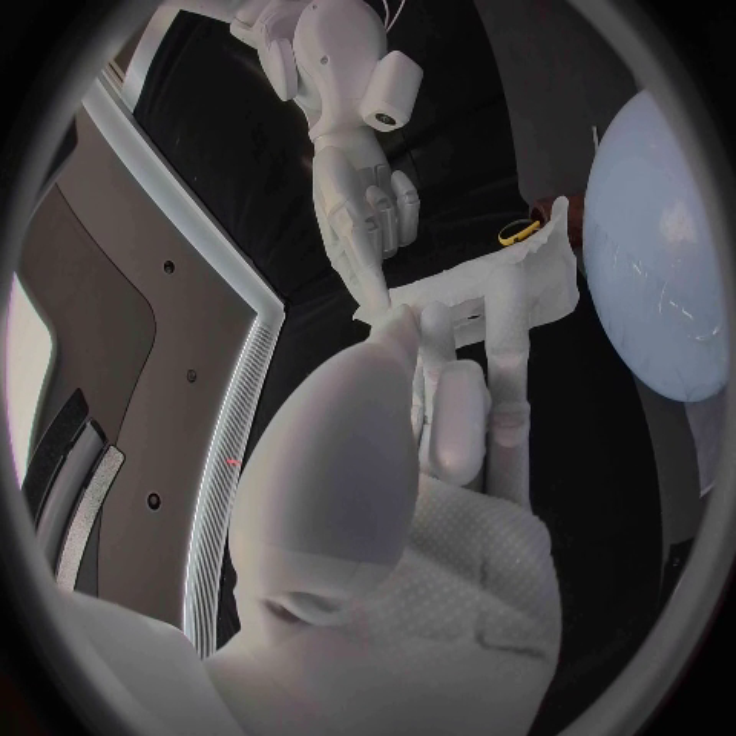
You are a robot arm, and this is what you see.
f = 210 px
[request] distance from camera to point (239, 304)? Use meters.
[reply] 1.213m.
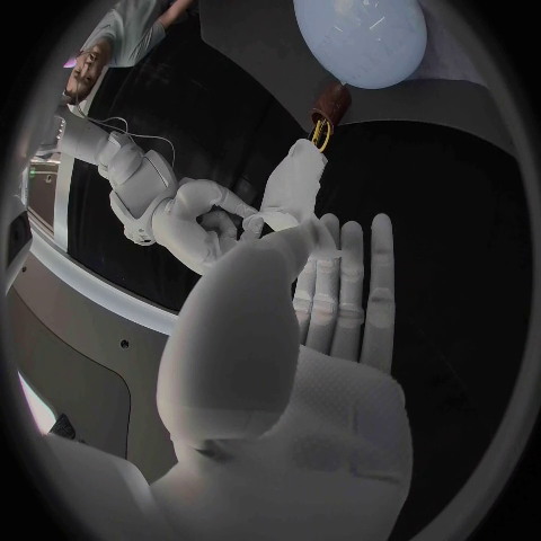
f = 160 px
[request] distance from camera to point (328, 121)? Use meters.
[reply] 0.312m.
